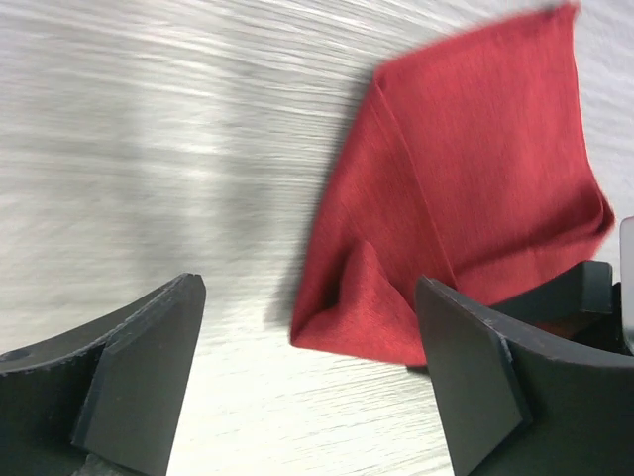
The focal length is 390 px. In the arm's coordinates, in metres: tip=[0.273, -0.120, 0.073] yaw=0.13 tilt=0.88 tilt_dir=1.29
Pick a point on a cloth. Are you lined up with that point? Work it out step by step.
Cloth: pixel (463, 185)
Going straight down, the gripper lands at: (259, 265)
Error right in the picture ≈ 0.141 m
Error up in the picture ≈ 0.044 m
Picture right, in the arm's axes = (cos(yaw), sin(yaw)) = (cos(0.13), sin(0.13)) = (0.992, 0.130)
Picture up, in the arm's axes = (-sin(yaw), cos(yaw)) = (-0.130, 0.992)
Move = error right · picture right + error up · picture up = 0.141 · (0.992, 0.130) + 0.044 · (-0.130, 0.992) = (0.134, 0.062) m
Target = tip + move = (0.273, -0.120) + (0.134, 0.062) = (0.407, -0.058) m
Distance to move = √(0.134² + 0.062²) = 0.148 m
Lined up (within 0.02 m)? 0.148 ≥ 0.02, so no
